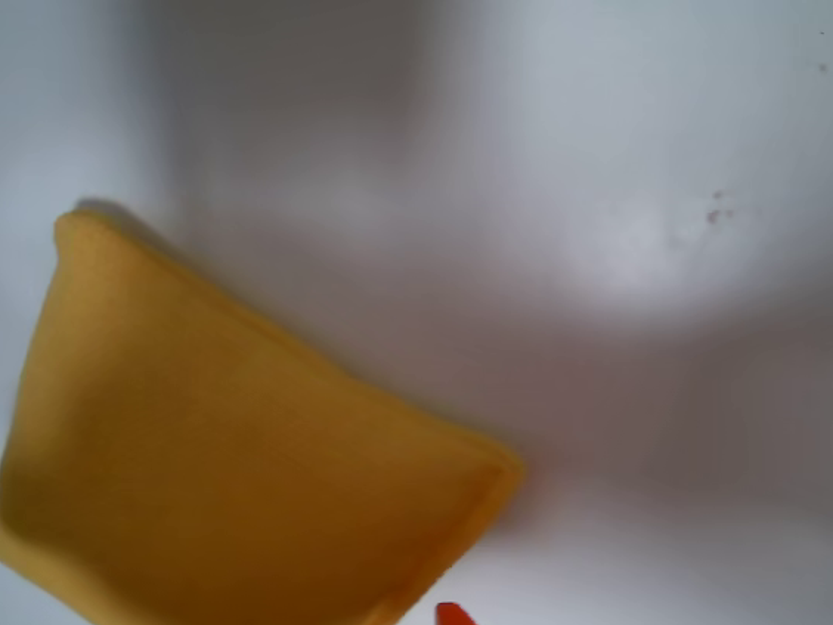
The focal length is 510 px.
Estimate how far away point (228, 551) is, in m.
0.132
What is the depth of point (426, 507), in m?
0.123
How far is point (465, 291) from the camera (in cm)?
10.5
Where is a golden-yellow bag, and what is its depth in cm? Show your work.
Pixel: (242, 509)
Edges: (21, 383), (408, 606)
Size in pixels = sqrt((408 - 21)**2 + (606 - 383)**2) = 447 px
True size ~ 11.0 cm
Depth = focal length * true size / size in pixels = 510 * 11.0 / 447 = 12.6 cm
